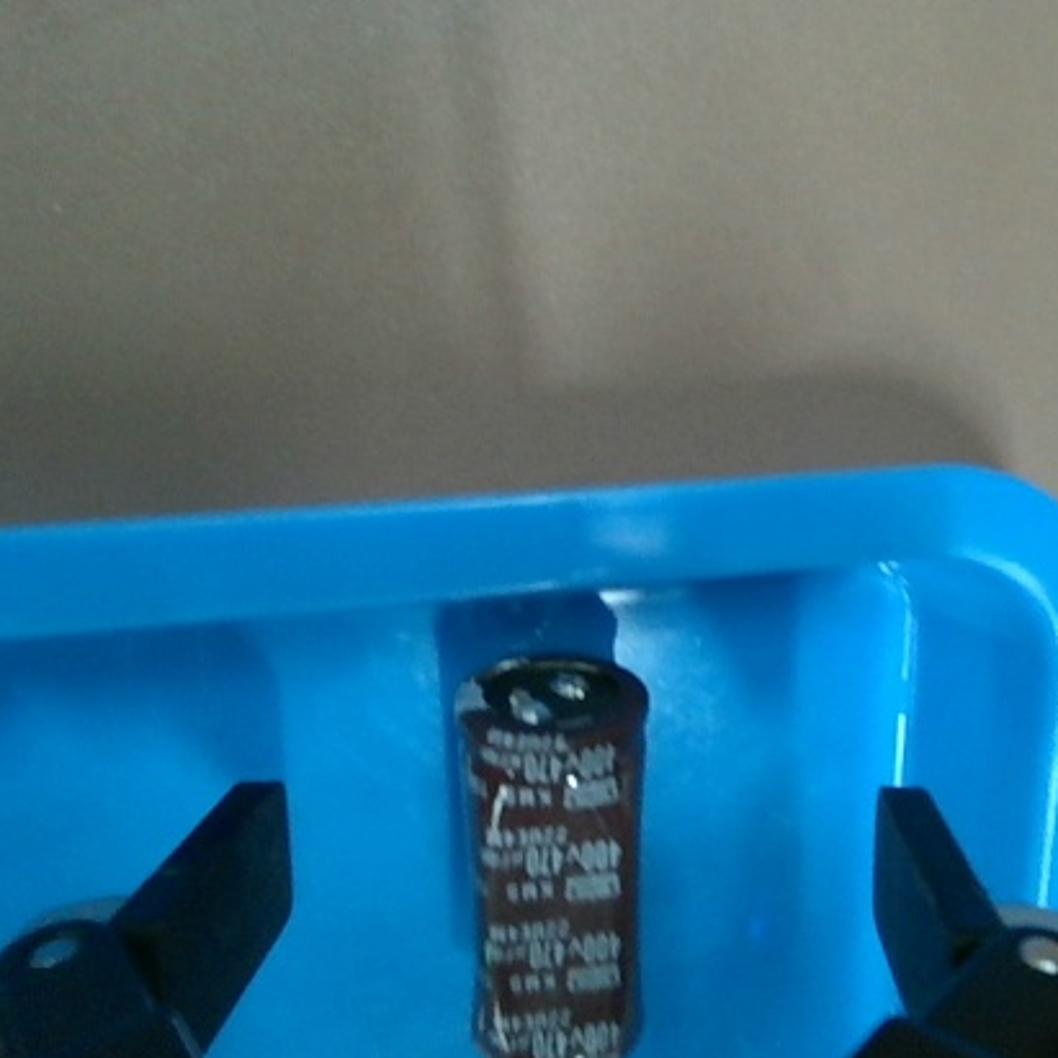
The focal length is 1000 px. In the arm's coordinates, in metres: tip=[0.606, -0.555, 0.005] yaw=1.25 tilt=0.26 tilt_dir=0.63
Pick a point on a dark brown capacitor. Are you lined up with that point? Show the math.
Dark brown capacitor: pixel (554, 868)
Spot straight below the gripper: (581, 843)
Offset right in the picture ≈ -0.006 m
Offset up in the picture ≈ 0.008 m (as if seen from straight overhead; perspective puts the point's pixel below the landing spot)
Picture right, in the arm's axes = (cos(yaw), sin(yaw)) = (cos(1.25), sin(1.25)) = (0.315, 0.949)
Picture up, in the arm's axes = (-sin(yaw), cos(yaw)) = (-0.949, 0.315)
Move = offset right · picture right + offset up · picture up = -0.006 · (0.315, 0.949) + 0.008 · (-0.949, 0.315) = (-0.009, -0.003) m
Goal = tip + move = (0.606, -0.555) + (-0.009, -0.003) = (0.597, -0.558) m
Distance to move = √((-0.009)² + (-0.003)²) = 0.009 m
Lined up (within 0.02 m)? 0.009 < 0.02, so yes
